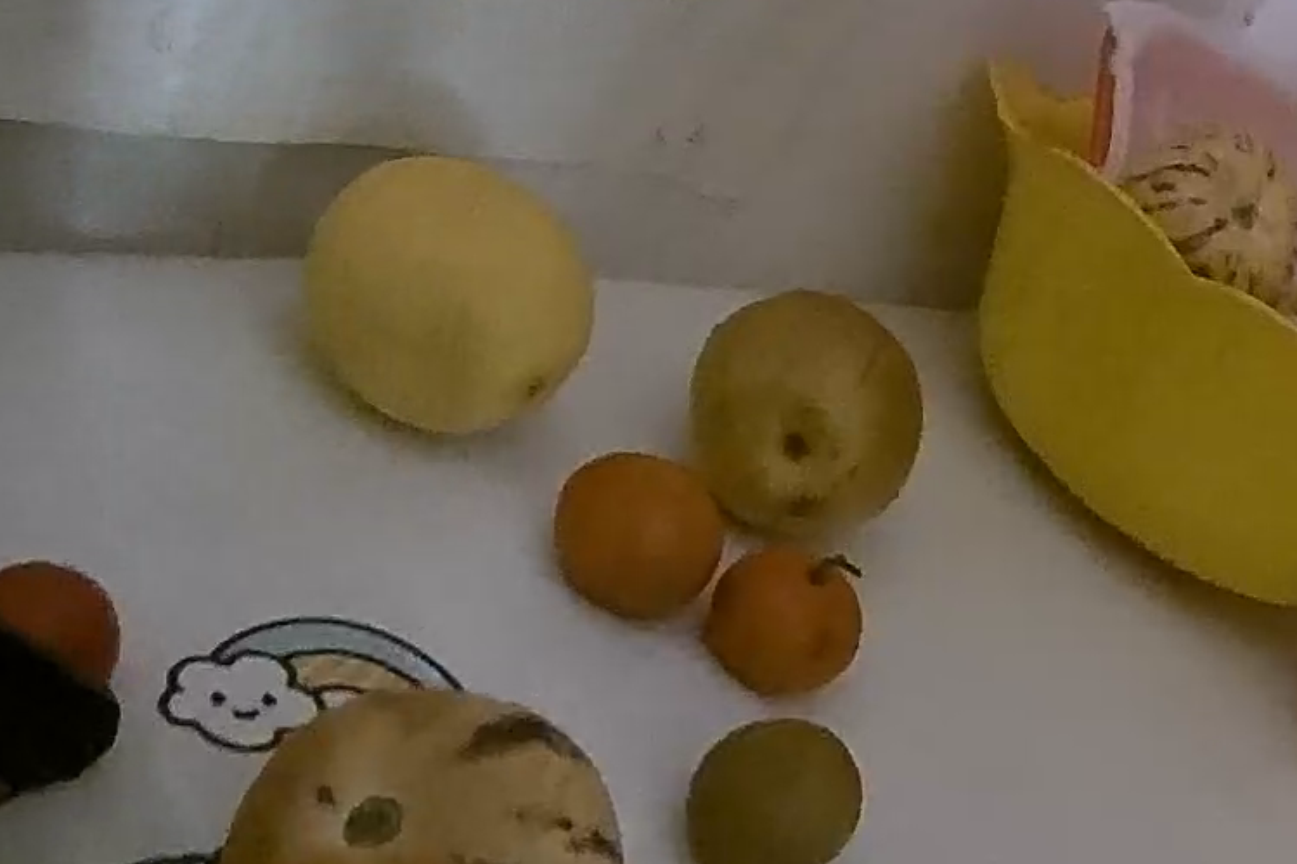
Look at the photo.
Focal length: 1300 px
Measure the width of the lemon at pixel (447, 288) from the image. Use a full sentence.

Width-wise, the lemon at pixel (447, 288) comes in at 0.059 metres.

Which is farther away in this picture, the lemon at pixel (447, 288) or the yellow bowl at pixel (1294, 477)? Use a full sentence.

When the lemon at pixel (447, 288) and the yellow bowl at pixel (1294, 477) are compared by camera distance, the farther is the yellow bowl.

